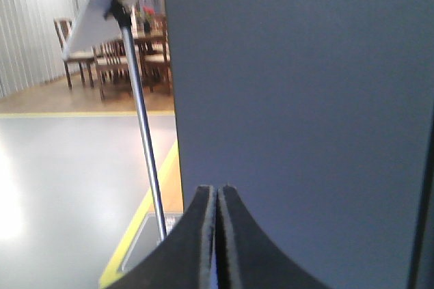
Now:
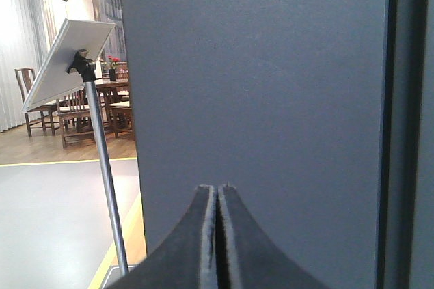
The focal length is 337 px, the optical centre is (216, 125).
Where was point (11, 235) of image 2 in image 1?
[55, 179]
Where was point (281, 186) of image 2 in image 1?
[322, 141]
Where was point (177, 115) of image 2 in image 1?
[215, 63]
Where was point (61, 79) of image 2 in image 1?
[99, 27]
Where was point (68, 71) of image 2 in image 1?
[105, 17]
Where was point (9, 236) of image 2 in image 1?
[54, 180]
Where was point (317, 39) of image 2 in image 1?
out of view
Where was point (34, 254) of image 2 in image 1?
[77, 197]
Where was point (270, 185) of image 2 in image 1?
[310, 140]
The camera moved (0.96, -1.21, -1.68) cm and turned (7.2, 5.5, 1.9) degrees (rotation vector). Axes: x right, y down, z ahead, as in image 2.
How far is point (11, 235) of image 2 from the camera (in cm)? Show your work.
Same point in image 1: (55, 179)
Lens distortion: small
Without the rotation = (55, 179) rotated by (-7.2, -5.5, -1.9) degrees = (10, 234)
Disparity in x = 10 − 11 = -1 px, too small to triangulate
Depth by eye ≈ 235.7 cm
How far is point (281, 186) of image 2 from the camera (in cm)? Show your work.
Same point in image 1: (322, 141)
Lens distortion: small
Without the rotation = (322, 141) rotated by (-7.2, -5.5, -1.9) degrees = (290, 180)
Disparity in x = 290 − 281 = 9 px, too small to triangulate
Depth by eye ≈ 53.7 cm
